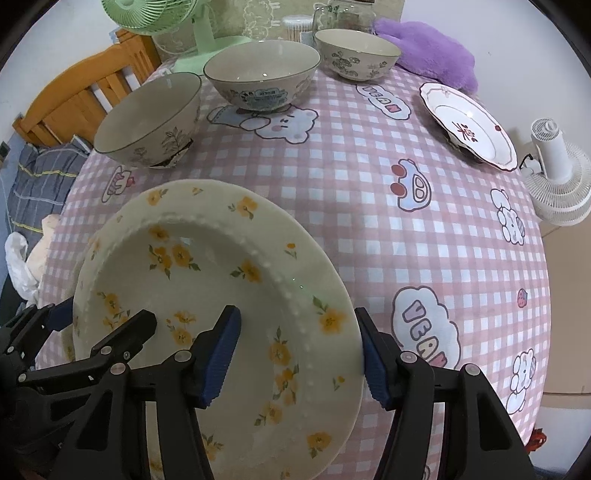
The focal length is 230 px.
### Which is the closer of the two, the point at 230,375 or the point at 171,76?
The point at 230,375.

### Estimate the real-world distance between the point at 265,357 and the point at 410,70.
Roughly 49.1 cm.

### distance from camera to the point at 135,97?
Roughly 18.3 cm.

### Is it the point at 410,70 or the point at 227,152 that's closer to the camera?
The point at 227,152.

### The point at 474,157 or the point at 265,357: which one is farther away from the camera?
The point at 474,157.

### What is the Euclidean distance between the point at 135,97 and the point at 227,152?
Roughly 14.5 cm.

